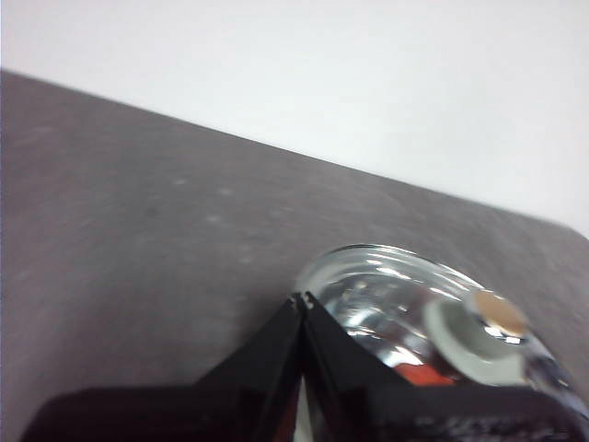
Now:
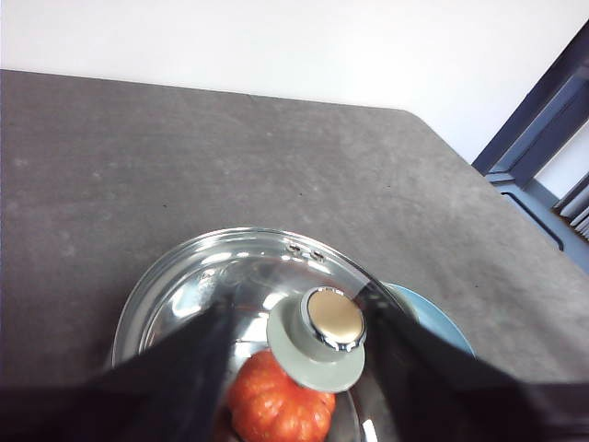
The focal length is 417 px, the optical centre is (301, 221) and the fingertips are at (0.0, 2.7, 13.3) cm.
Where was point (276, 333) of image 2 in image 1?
[438, 328]
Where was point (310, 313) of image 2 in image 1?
[475, 304]
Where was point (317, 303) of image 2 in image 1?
[481, 299]
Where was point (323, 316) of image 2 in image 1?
[487, 308]
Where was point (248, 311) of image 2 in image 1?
[388, 345]
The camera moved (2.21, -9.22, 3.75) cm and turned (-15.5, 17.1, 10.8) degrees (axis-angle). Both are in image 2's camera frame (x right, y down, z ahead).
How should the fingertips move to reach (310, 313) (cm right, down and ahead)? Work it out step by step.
Match in image 1: (475, 304)
Lens distortion: small
Corrected for the turn = (475, 304) rotated by (15.5, -17.1, -10.8) degrees = (342, 168)
Disparity in y = 168 − 313 = -145 px
Pixels from centre = 168 − 221 = -53 px
Depth = (focal length × move down − pixels from centre × move ahead) ÷ disparity = (417 × (-9.22) − (-53) × 3.75) ÷ (-145) = (-3844.74 − (-198.75)) ÷ (-145) = -3645.99 ÷ (-145) = 25.1 cm
Right of the camera = (x − centre x) × depth ÷ focal length = (310 − 301) × 25.1 ÷ 417 = 0.5 cm
Down from the camera = (y − centre y) × depth ÷ focal length = (313 − 221) × 25.1 ÷ 417 = 5.5 cm
Offset = (right, down, depth) − fingertips = (0.5, 5.5, 25.1) − (0.0, 2.7, 13.3) = (0.5, 2.8, 11.8) cm
Between the fingers? no
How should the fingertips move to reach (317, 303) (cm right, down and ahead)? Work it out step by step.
Match in image 1: (481, 299)
Lens distortion: small
Corrected for the turn = (481, 299) rotated by (15.5, -17.1, -10.8) degrees = (346, 162)
Disparity in y = 162 − 303 = -141 px
Pixels from centre = 162 − 221 = -59 px
Depth = (focal length × move down − pixels from centre × move ahead) ÷ disparity = (417 × (-9.22) − (-59) × 3.75) ÷ (-141) = (-3844.74 − (-221.25)) ÷ (-141) = -3623.49 ÷ (-141) = 25.7 cm
Right of the camera = (x − centre x) × depth ÷ focal length = (317 − 301) × 25.7 ÷ 417 = 1.0 cm
Down from the camera = (y − centre y) × depth ÷ focal length = (303 − 221) × 25.7 ÷ 417 = 5.1 cm
Offset = (right, down, depth) − fingertips = (1.0, 5.1, 25.7) − (0.0, 2.7, 13.3) = (1.0, 2.4, 12.4) cm
Between the fingers? no
